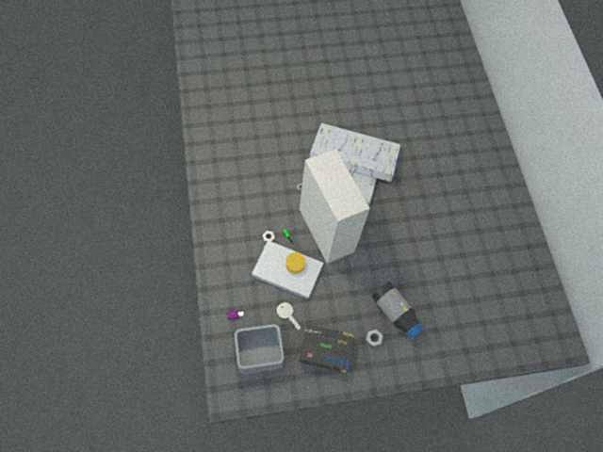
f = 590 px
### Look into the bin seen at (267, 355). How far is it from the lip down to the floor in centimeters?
4.1 cm

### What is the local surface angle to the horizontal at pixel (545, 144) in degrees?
90°

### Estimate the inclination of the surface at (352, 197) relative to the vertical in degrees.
90°

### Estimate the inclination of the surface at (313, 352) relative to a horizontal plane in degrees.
0°

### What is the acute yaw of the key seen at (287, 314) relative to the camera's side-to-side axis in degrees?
52°

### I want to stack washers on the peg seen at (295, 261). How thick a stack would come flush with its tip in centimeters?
1.8 cm

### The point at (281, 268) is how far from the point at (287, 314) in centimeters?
8.3 cm

